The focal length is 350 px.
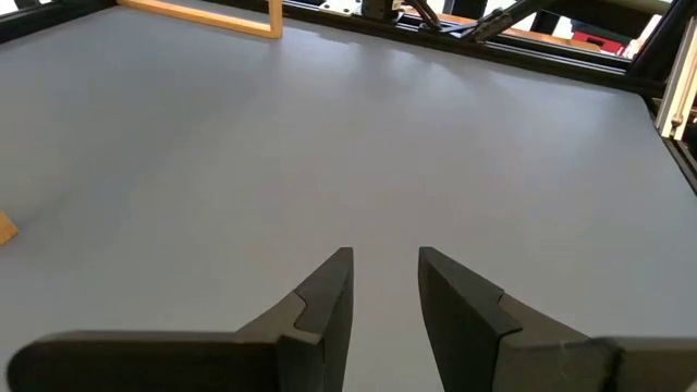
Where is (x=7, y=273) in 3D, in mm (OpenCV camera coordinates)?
(-192, 41, 195)

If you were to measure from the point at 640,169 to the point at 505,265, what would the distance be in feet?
0.700

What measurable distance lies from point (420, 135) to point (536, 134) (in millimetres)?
125

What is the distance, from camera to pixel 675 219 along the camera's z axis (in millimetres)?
287

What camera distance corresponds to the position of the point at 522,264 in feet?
0.779

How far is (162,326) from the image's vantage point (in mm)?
184

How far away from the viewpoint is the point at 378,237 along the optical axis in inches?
9.48

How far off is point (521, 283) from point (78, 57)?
48.0cm

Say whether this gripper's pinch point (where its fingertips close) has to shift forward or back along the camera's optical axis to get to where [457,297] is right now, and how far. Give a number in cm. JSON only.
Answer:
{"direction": "back", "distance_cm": 3.5}

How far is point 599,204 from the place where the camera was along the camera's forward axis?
0.291 m

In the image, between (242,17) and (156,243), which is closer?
(156,243)

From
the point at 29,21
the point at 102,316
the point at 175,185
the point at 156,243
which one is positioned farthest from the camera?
the point at 29,21

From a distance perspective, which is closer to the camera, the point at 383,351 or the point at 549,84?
the point at 383,351

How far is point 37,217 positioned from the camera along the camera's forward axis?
224 mm

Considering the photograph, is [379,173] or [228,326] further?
[379,173]

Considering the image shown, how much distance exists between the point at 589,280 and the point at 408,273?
12.3cm

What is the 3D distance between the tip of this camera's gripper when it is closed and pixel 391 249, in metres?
0.127

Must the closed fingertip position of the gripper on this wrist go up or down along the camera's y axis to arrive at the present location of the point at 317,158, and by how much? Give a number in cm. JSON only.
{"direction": "up", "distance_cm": 5.3}

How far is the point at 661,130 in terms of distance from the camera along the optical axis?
0.386 m

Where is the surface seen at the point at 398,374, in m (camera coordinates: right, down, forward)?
(0.024, 0.089, 0.179)

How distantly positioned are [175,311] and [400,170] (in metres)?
0.192

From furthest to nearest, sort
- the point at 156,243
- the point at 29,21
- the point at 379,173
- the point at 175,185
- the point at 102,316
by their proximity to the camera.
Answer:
the point at 29,21, the point at 379,173, the point at 175,185, the point at 156,243, the point at 102,316

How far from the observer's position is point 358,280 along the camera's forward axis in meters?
0.216

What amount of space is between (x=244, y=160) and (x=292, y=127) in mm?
61

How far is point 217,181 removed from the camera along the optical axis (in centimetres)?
26.4

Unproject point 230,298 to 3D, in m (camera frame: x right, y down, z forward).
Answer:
(-0.068, 0.056, 0.198)

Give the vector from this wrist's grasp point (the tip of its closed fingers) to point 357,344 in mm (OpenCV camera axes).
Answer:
(-7, 58, 78)
